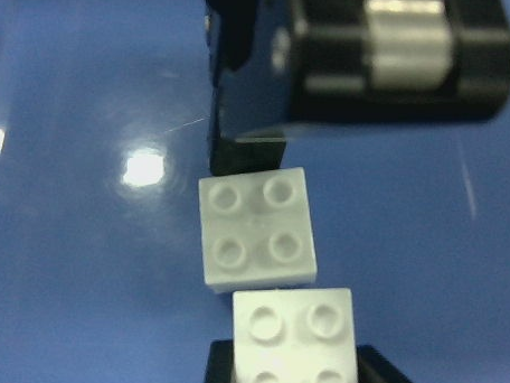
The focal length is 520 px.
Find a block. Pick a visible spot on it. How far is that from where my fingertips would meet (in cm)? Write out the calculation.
Where the fingertips would meet: at (295, 372), depth ≈ 16.0 cm
Block: at (293, 335), depth ≈ 13.7 cm
Ahead = object depth − fingertip depth = 13.7 − 16.0 = -2.3 cm
Right of the fingertips ≈ -0.2 cm
Down from the fingertips ≈ -1.8 cm
Total distance = √(ahead² + right² + down²) = √((-2.3)² + (-0.2)² + (-1.8)²) = 2.9 cm
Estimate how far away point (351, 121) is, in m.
0.065
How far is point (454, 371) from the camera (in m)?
0.151
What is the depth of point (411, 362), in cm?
15.2
